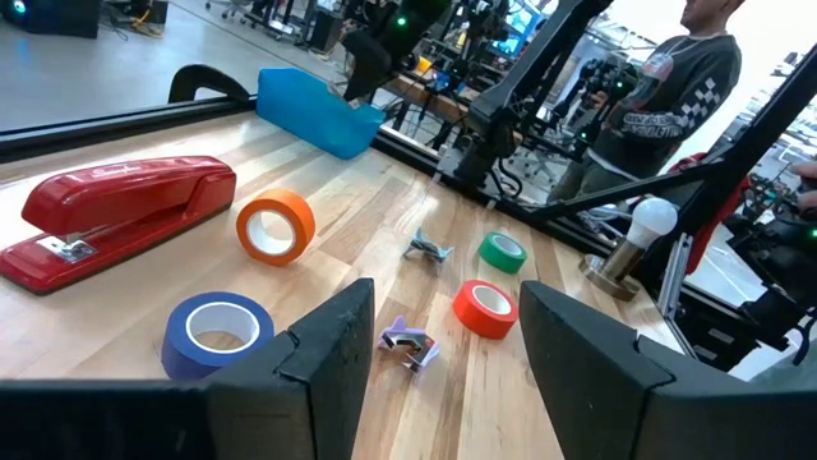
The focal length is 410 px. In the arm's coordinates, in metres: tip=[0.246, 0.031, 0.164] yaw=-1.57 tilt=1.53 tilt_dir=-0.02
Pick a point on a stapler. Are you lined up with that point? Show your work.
Stapler: at (109, 210)
Where the gripper would land if it went straight down: below the image
Offset right in the image ≈ -0.179 m
Offset up in the image ≈ 0.161 m
Image right, in the arm's axes = (cos(yaw), sin(yaw)) = (cos(-1.57), sin(-1.57)) = (0.001, -1.000)
Image up, in the arm's axes = (-sin(yaw), cos(yaw)) = (1.000, 0.001)
Move = offset right × image right + offset up × image up = -0.179 × (0.001, -1.000) + 0.161 × (1.000, 0.001) = (0.161, 0.179) m
New position = tip + move = (0.246, 0.031) + (0.161, 0.179) = (0.407, 0.210) m
Distance to move = √(0.161² + 0.179²) = 0.241 m
Lined up (within 0.02 m)? 0.241 ≥ 0.02, so no
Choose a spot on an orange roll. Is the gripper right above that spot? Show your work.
Orange roll: at (268, 248)
Where the gripper would land if it went straight down: below the image
Offset right in the image ≈ -0.086 m
Offset up in the image ≈ 0.236 m
Image right, in the arm's axes = (cos(yaw), sin(yaw)) = (cos(-1.57), sin(-1.57)) = (0.001, -1.000)
Image up, in the arm's axes = (-sin(yaw), cos(yaw)) = (1.000, 0.001)
Move = offset right × image right + offset up × image up = -0.086 × (0.001, -1.000) + 0.236 × (1.000, 0.001) = (0.236, 0.086) m
New position = tip + move = (0.246, 0.031) + (0.236, 0.086) = (0.482, 0.117) m
Distance to move = √(0.236² + 0.086²) = 0.251 m
Lined up (within 0.02 m)? 0.251 ≥ 0.02, so no
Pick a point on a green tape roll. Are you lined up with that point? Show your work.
Green tape roll: at (503, 253)
Where the gripper would land if it went straight down: below the image
Offset right in the image ≈ 0.172 m
Offset up in the image ≈ 0.398 m
Image right, in the arm's axes = (cos(yaw), sin(yaw)) = (cos(-1.57), sin(-1.57)) = (0.001, -1.000)
Image up, in the arm's axes = (-sin(yaw), cos(yaw)) = (1.000, 0.001)
Move = offset right × image right + offset up × image up = 0.172 × (0.001, -1.000) + 0.398 × (1.000, 0.001) = (0.398, -0.172) m
New position = tip + move = (0.246, 0.031) + (0.398, -0.172) = (0.644, -0.141) m
Distance to move = √(0.398² + (-0.172)²) = 0.434 m
Lined up (within 0.02 m)? 0.434 ≥ 0.02, so no
